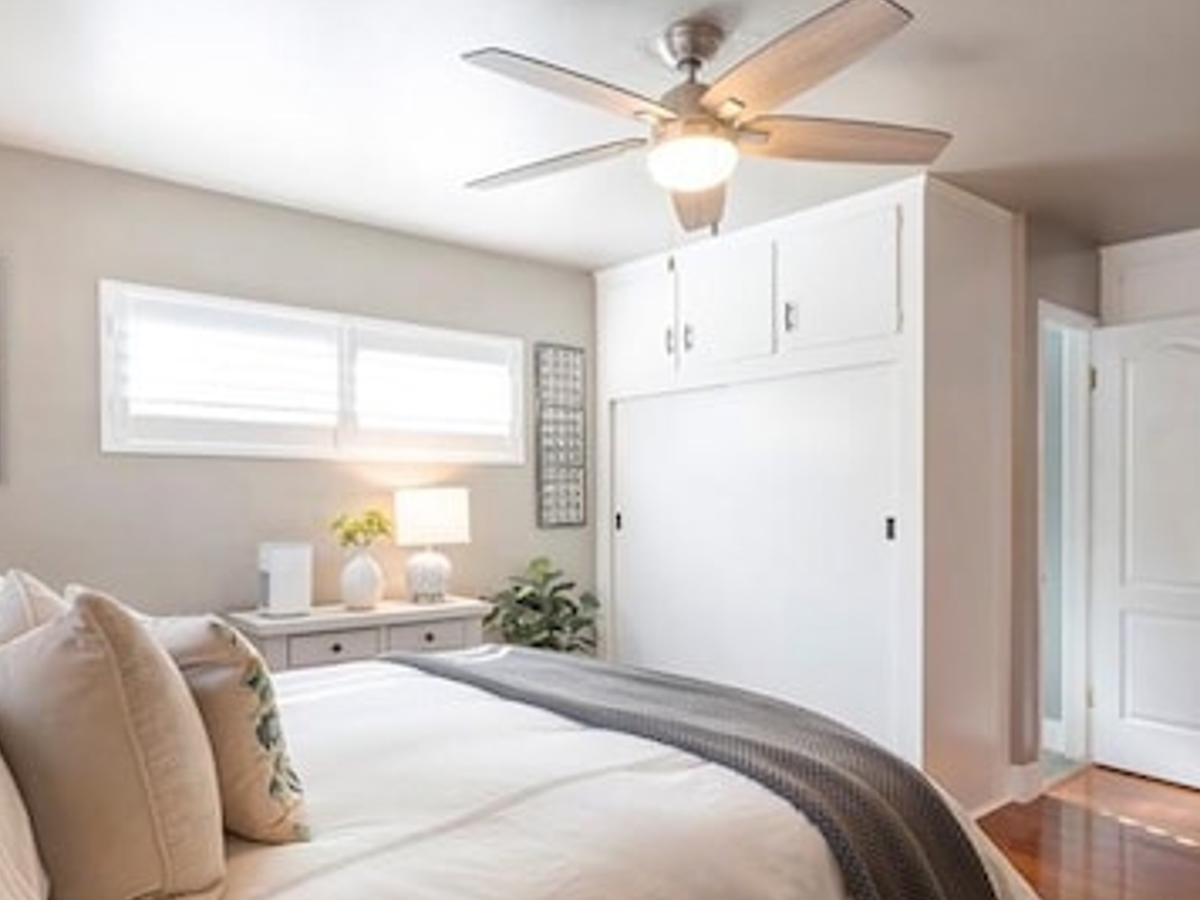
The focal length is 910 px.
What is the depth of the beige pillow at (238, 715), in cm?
132.1
